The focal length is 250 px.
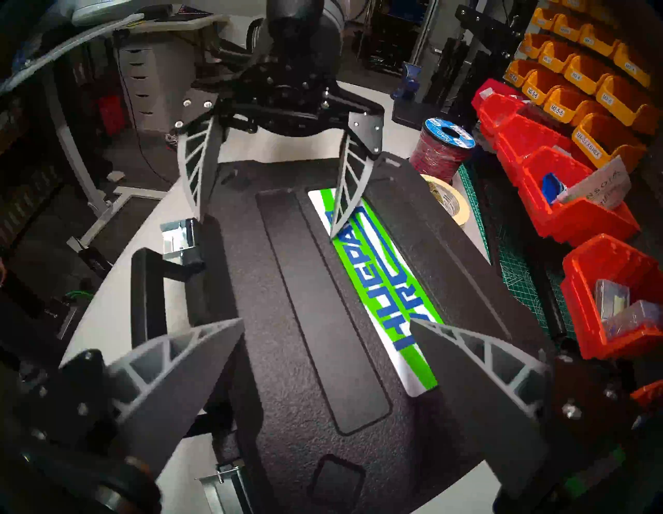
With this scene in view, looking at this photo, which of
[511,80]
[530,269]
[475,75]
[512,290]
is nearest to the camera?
[512,290]

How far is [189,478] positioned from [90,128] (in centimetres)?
200.3

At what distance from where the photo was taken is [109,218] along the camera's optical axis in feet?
4.193

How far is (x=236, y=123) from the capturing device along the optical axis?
19.5cm

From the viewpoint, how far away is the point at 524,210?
441mm

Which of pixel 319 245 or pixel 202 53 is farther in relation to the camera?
pixel 202 53

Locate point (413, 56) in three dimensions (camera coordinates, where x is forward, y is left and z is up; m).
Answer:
(1.664, -0.643, 1.472)

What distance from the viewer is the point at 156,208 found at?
0.301 meters

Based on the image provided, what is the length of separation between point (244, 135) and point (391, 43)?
416.7cm

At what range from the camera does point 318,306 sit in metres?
0.139

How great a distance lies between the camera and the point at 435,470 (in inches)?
3.88

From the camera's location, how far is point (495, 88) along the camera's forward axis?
1.491 feet

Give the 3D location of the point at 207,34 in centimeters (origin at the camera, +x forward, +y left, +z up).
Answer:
(155.9, 88.8, 164.1)

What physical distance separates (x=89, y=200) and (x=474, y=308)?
5.662 ft

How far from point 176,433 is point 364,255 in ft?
0.441

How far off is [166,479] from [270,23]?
0.323 metres

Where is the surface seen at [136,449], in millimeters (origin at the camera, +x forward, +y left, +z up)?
(46, 44, -46)

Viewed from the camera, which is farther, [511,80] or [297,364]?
[511,80]

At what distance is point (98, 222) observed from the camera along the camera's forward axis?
124.6 cm

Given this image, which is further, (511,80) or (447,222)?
(511,80)

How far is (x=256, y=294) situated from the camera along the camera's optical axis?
137mm

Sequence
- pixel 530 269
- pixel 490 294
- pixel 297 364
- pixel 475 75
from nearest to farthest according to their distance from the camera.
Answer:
pixel 297 364 → pixel 490 294 → pixel 530 269 → pixel 475 75

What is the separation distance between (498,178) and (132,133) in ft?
8.191
